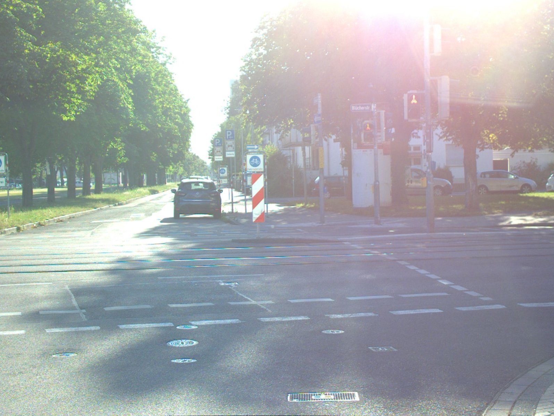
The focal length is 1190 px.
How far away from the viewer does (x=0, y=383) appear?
8.86m

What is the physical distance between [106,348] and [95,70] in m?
44.1

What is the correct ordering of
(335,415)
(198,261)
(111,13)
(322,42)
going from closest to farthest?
(335,415) < (198,261) < (322,42) < (111,13)

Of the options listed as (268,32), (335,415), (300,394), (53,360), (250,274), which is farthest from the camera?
(268,32)

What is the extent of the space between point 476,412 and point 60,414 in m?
2.70

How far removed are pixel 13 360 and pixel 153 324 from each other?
6.99 feet

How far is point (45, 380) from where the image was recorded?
29.5ft

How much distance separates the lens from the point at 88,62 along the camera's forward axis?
175 ft

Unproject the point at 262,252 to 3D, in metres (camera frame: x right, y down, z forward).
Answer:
(-0.25, 0.79, 21.11)

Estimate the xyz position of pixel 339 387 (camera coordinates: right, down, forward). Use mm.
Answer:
(451, 1285, 8599)

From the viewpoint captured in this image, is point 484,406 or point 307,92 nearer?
point 484,406

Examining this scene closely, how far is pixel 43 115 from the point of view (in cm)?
5979

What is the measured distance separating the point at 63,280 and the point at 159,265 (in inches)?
96.4

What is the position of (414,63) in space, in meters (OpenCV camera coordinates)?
(4.56, -4.77, 39.48)

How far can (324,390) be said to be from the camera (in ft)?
27.8

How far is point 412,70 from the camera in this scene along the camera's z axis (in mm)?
37329

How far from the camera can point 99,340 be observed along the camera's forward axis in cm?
1087

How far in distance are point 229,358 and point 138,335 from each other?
57.0 inches

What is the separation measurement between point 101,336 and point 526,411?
15.6 feet

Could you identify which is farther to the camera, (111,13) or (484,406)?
(111,13)

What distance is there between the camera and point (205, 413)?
771cm

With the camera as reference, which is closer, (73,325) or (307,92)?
(73,325)

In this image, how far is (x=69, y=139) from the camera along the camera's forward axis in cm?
7179
